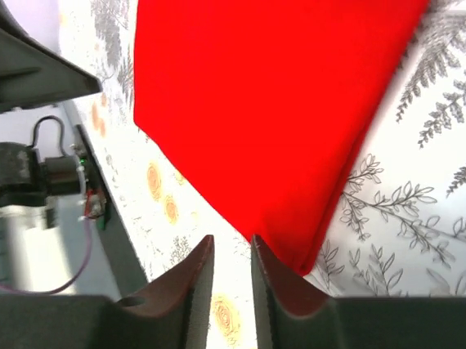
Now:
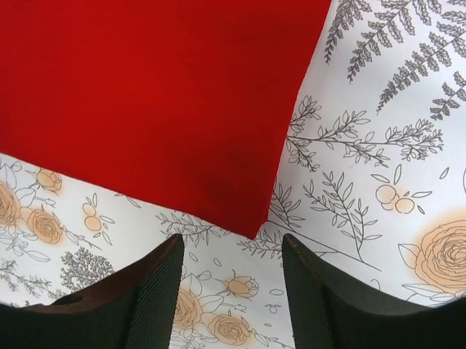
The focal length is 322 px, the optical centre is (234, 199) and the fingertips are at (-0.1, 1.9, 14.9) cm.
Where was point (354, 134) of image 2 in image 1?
[414, 212]
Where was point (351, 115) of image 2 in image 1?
[415, 189]
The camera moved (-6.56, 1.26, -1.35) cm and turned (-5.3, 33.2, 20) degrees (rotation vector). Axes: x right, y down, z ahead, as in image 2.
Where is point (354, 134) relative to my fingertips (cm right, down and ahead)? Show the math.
Same point in image 1: (414, 212)
Lens distortion: small
Corrected for the turn = (414, 212) rotated by (5.3, -33.2, -20) degrees = (205, 158)
Shift in x = 205 - 354 = -149 px
Pixels from centre = 205 - 234 = -29 px
Depth = (focal length * move right - pixels from centre * move ahead) / shift = (322 * (-6.56) - (-29) * (-1.35)) / (-149) = (-2112.32 - 39.15) / (-149) = -2151.47 / (-149) = 14.4 cm
Right of the camera = (x - centre x) * depth / focal length = (354 - 234) * 14.4 / 322 = 5.4 cm
Down from the camera = (y - centre y) * depth / focal length = (134 - 199) * 14.4 / 322 = -2.9 cm
From the fingertips = (right, down, depth) - fingertips = (5.4, -2.9, 14.4) - (-0.1, 1.9, 14.9) = (5.5, -4.8, -0.5) cm
Would the fingertips close on that exact spot? no
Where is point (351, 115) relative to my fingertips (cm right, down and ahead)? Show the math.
Same point in image 1: (415, 189)
Lens distortion: small
Corrected for the turn = (415, 189) rotated by (5.3, -33.2, -20) degrees = (199, 138)
Shift in x = 199 - 351 = -152 px
Pixels from centre = 199 - 234 = -35 px
Depth = (focal length * move right - pixels from centre * move ahead) / shift = (322 * (-6.56) - (-35) * (-1.35)) / (-152) = (-2112.32 - 47.25) / (-152) = -2159.57 / (-152) = 14.2 cm
Right of the camera = (x - centre x) * depth / focal length = (351 - 234) * 14.2 / 322 = 5.2 cm
Down from the camera = (y - centre y) * depth / focal length = (115 - 199) * 14.2 / 322 = -3.7 cm
From the fingertips = (right, down, depth) - fingertips = (5.2, -3.7, 14.2) - (-0.1, 1.9, 14.9) = (5.3, -5.6, -0.7) cm
Would the fingertips close on that exact spot? no
